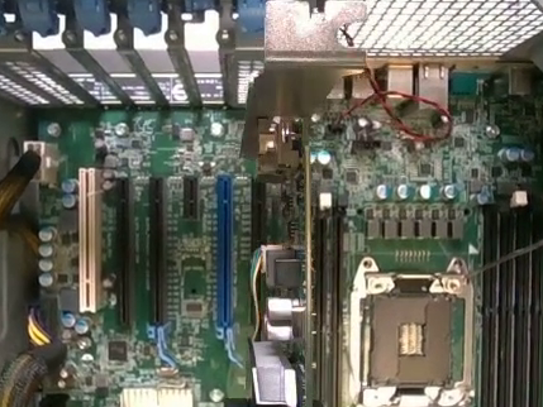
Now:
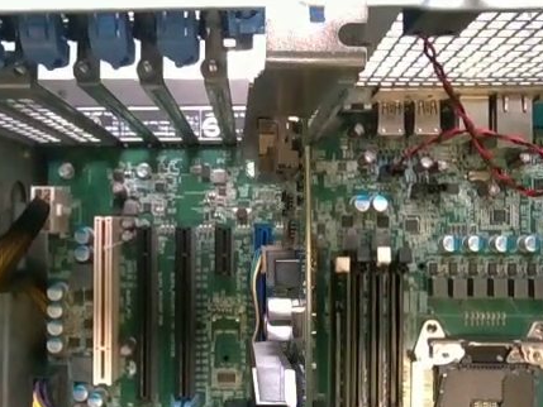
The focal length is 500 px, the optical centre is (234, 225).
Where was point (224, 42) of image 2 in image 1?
[182, 16]
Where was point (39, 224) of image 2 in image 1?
[32, 171]
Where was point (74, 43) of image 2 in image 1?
[62, 16]
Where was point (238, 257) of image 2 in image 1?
[204, 204]
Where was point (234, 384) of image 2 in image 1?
[201, 313]
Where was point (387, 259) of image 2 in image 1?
[329, 204]
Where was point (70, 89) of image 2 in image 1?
[60, 55]
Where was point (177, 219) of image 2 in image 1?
[151, 171]
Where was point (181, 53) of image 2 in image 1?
[148, 24]
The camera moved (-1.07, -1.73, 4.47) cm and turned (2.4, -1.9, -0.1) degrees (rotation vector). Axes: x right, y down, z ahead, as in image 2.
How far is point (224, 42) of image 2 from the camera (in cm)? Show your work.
In image 1: (182, 16)
Lens distortion: small
Corrected for the turn = (182, 16) rotated by (-2.4, 1.9, 0.1) degrees = (200, 41)
Parallax in x = 200 − 224 = -24 px
Pixels from centre = 200 − 234 = -34 px
Depth = (focal length × move right − pixels from centre × move ahead) / parallax = (500 × (-1.07) − (-34) × 4.47) / (-24) = (-535 − (-151.98)) / (-24) = -383.02 / (-24) = 16.0 cm
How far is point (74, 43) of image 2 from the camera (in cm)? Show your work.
In image 1: (62, 16)
Lens distortion: small
Corrected for the turn = (62, 16) rotated by (-2.4, 1.9, 0.1) degrees = (83, 42)
Parallax in x = 83 − 74 = 9 px, too small to triangulate
Depth ≈ 15.6 cm
